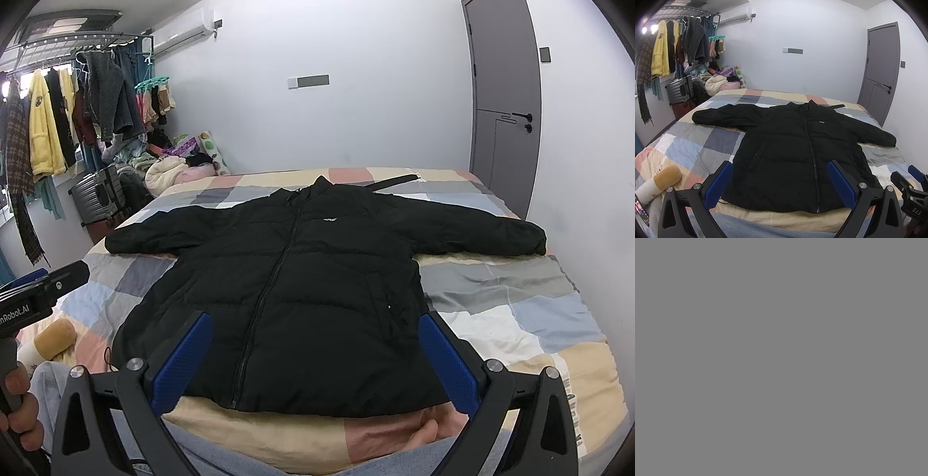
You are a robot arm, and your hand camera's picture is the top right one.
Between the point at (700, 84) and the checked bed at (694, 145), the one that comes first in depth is the checked bed at (694, 145).
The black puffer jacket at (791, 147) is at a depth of 0.4 meters.
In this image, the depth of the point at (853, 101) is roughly 2.0 meters.
